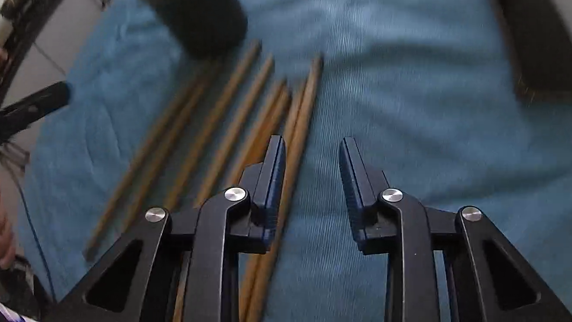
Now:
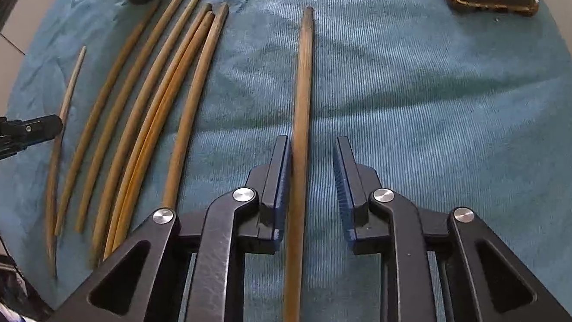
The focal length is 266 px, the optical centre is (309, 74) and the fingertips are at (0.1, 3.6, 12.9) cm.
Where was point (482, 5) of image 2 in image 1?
[544, 94]
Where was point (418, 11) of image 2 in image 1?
[490, 102]
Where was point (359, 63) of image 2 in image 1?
[440, 159]
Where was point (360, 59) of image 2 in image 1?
[441, 155]
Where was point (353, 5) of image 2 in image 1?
[432, 94]
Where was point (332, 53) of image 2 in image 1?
[414, 148]
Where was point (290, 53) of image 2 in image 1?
[374, 144]
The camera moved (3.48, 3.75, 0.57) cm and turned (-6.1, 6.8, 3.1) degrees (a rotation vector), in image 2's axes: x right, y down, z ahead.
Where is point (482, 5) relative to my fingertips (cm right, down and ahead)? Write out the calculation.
Match in image 1: (544, 94)
Lens distortion: too large to triangulate
Depth by eye ≈ 14.8 cm
Right of the camera ≈ 11.7 cm
Down from the camera ≈ -4.7 cm
Offset = (right, down, depth) − fingertips = (11.7, -4.7, 14.8) − (0.1, 3.6, 12.9) = (11.6, -8.3, 1.9) cm
Would the fingertips close on that exact spot? no
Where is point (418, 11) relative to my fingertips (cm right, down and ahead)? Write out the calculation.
Match in image 1: (490, 102)
Lens distortion: too large to triangulate
Depth by eye ≈ 16.2 cm
Right of the camera ≈ 7.2 cm
Down from the camera ≈ -4.2 cm
Offset = (right, down, depth) − fingertips = (7.2, -4.2, 16.2) − (0.1, 3.6, 12.9) = (7.1, -7.8, 3.3) cm
Would the fingertips close on that exact spot? no
